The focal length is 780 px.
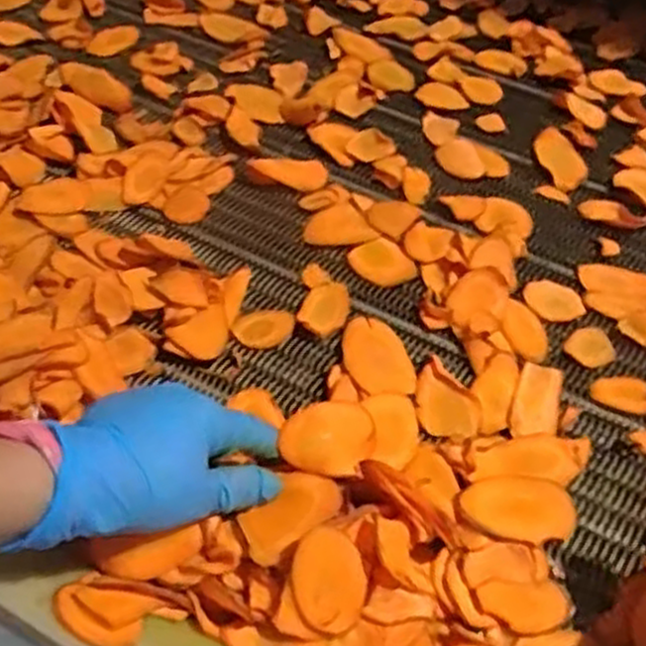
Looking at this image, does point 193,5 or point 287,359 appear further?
point 193,5

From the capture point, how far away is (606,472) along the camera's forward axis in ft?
1.620

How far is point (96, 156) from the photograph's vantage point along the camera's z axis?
65.5 centimetres

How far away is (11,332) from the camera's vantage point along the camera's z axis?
48.9 cm

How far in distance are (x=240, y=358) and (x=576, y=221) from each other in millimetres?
306

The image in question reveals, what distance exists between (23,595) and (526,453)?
297mm

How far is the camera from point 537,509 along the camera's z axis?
0.468 m

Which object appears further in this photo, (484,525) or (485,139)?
(485,139)

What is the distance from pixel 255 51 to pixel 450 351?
399 mm

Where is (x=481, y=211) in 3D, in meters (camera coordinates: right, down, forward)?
(0.128, -0.090, 0.635)

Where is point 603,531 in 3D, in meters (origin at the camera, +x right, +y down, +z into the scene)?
(0.167, 0.124, 0.472)

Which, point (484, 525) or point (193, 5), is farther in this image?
point (193, 5)

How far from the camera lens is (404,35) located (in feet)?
2.696

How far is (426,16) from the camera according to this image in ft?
2.787

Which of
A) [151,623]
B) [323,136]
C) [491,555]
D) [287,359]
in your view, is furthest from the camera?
[323,136]

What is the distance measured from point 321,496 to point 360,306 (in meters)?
0.175

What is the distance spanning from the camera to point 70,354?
470 mm

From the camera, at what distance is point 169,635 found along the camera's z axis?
1.289 feet

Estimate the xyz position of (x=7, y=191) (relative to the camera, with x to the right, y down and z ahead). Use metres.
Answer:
(-0.254, -0.106, 0.624)

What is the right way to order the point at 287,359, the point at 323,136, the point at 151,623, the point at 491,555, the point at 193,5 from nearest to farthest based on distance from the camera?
the point at 151,623
the point at 491,555
the point at 287,359
the point at 323,136
the point at 193,5

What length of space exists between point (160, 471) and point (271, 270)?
0.769ft

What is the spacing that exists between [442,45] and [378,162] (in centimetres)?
21.8

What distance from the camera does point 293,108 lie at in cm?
70.9
